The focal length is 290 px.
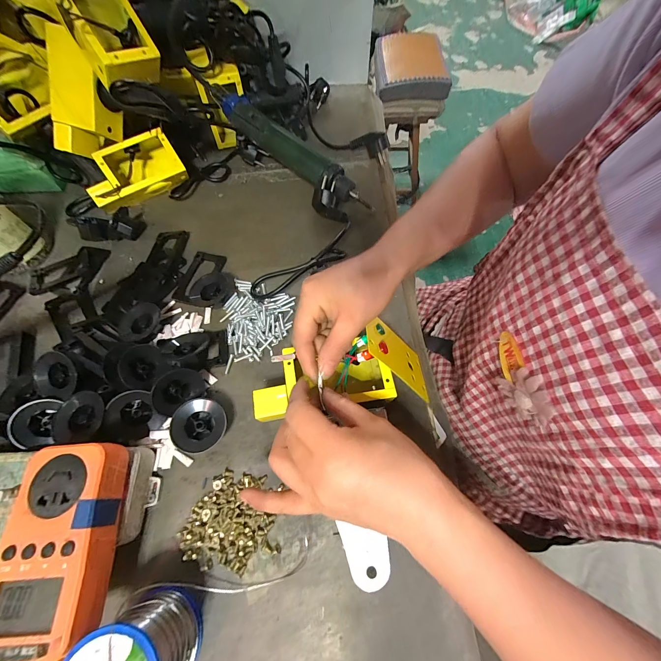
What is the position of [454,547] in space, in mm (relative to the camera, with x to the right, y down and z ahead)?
(70, 123, 164)

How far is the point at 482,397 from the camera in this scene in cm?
25.4

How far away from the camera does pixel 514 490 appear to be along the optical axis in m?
0.301

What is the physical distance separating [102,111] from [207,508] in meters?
0.469

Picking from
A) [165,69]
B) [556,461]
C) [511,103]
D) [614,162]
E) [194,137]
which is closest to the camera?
[614,162]

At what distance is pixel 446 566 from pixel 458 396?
0.611 feet

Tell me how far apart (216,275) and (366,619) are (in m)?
0.358

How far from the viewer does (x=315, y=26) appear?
1.656ft

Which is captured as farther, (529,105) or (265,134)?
(265,134)

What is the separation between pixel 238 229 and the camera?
40.9 cm

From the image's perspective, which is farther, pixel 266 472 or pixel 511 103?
pixel 511 103

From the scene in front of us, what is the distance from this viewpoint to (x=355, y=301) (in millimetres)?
226

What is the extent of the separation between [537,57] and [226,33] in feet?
8.114

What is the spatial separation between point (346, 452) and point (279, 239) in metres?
0.315

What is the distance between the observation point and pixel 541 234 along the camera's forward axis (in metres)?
0.192

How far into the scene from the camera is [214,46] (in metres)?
0.397

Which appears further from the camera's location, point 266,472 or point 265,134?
point 265,134

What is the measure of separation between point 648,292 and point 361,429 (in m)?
0.164

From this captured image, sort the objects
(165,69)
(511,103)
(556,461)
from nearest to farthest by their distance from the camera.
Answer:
(556,461), (165,69), (511,103)

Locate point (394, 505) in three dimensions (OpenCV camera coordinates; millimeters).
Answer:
(38, 102, 168)

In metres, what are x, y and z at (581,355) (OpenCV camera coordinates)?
(0.140, 0.014, 0.161)

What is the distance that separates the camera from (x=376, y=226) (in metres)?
0.394

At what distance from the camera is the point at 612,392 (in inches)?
5.72
